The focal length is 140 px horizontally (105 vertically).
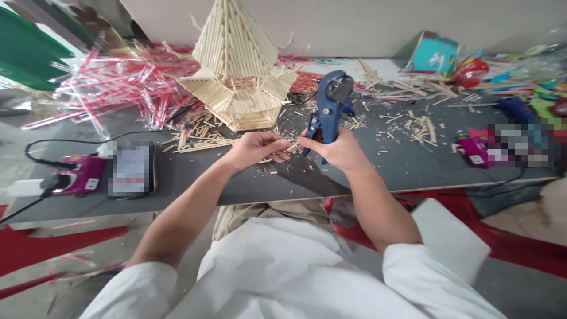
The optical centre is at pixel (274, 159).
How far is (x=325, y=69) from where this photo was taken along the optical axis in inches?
18.61

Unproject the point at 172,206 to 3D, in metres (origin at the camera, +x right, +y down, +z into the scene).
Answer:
(-0.167, 0.103, 0.229)

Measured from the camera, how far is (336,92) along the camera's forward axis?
0.599 ft

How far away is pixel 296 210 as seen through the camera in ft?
1.206

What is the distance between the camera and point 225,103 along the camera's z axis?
9.84 inches

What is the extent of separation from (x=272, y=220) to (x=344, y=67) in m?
0.675

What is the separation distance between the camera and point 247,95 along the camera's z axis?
26.7cm

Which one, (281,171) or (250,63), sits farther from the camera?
(281,171)

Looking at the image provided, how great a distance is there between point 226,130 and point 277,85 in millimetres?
182

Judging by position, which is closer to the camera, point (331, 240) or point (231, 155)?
point (231, 155)

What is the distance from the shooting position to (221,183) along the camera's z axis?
253 mm

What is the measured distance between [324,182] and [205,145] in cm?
30.8

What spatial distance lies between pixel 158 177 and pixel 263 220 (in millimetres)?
266

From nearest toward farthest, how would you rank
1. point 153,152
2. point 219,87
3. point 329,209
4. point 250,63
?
point 250,63
point 219,87
point 153,152
point 329,209

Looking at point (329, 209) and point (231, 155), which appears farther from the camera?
point (329, 209)

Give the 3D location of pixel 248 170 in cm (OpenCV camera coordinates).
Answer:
(-5.9, 3.4, 32.2)

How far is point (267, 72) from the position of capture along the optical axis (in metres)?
0.219

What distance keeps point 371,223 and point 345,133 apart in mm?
235

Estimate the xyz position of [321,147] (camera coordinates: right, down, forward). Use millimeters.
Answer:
(80, -28, 237)

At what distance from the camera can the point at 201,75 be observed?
27.6 cm

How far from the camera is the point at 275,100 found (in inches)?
10.48

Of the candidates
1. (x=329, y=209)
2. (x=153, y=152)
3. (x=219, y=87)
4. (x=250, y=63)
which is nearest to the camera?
(x=250, y=63)

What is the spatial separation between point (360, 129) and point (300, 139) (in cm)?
24.2
